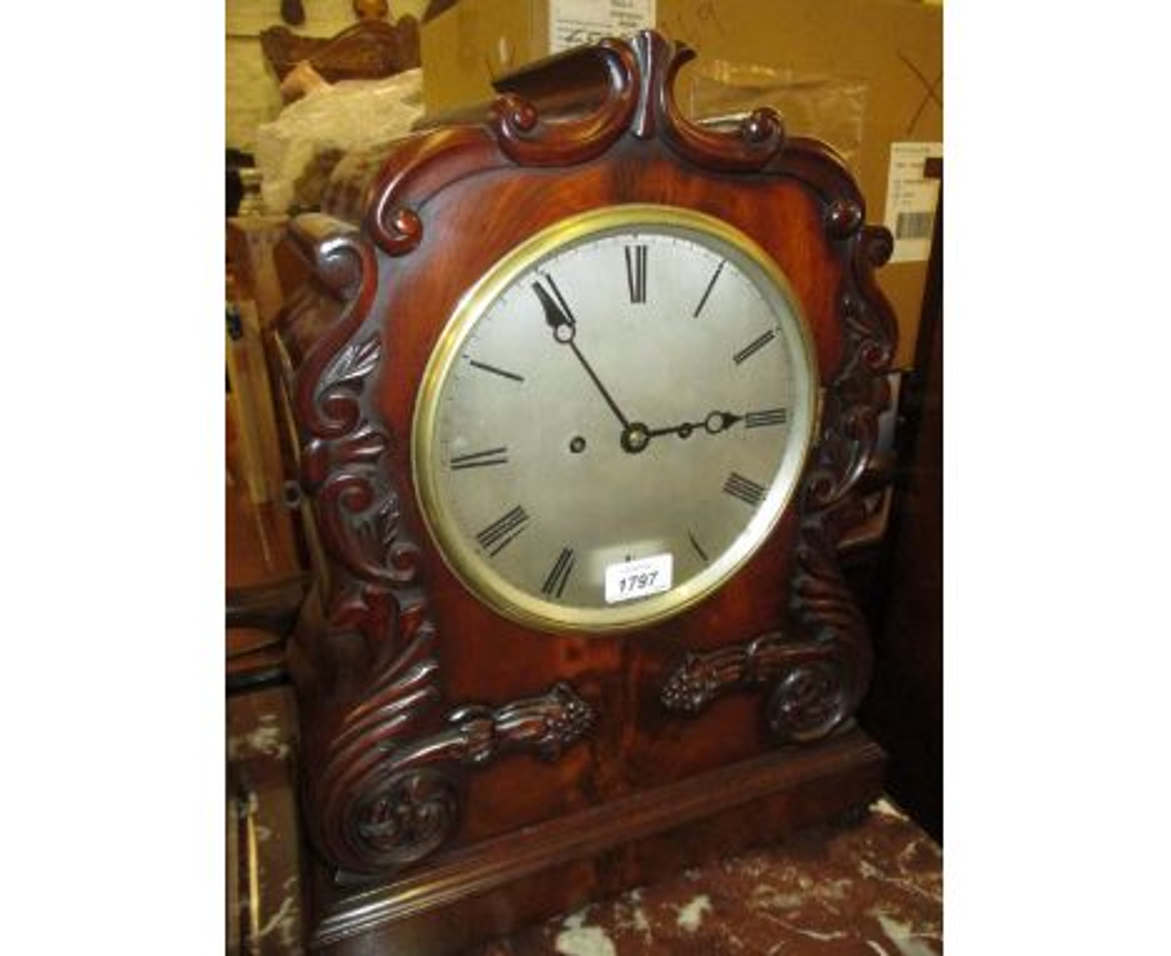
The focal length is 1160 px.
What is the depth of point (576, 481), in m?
0.524
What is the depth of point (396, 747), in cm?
51.7
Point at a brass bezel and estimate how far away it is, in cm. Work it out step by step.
Pixel: (451, 349)
Endpoints: (506, 614), (711, 218)
Apparent size = sqrt((711 - 506)^2 + (614 - 218)^2) = 446 px
Physical size: about 19.7 cm
Depth = focal length * physical size / apparent size = 1160 * 19.7 / 446 = 51.2 cm
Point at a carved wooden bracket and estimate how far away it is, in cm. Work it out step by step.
Pixel: (384, 606)
Endpoints: (319, 216), (424, 857)
Apparent size = sqrt((424 - 319)^2 + (857 - 216)^2) = 650 px
Physical size: about 28.6 cm
Depth = focal length * physical size / apparent size = 1160 * 28.6 / 650 = 51.0 cm
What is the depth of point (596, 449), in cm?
52.2
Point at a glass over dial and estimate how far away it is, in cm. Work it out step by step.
Pixel: (614, 416)
Endpoints: (494, 606), (734, 231)
Apparent size = sqrt((734 - 494)^2 + (606 - 231)^2) = 445 px
Physical size: about 20.1 cm
Depth = focal length * physical size / apparent size = 1160 * 20.1 / 445 = 52.4 cm
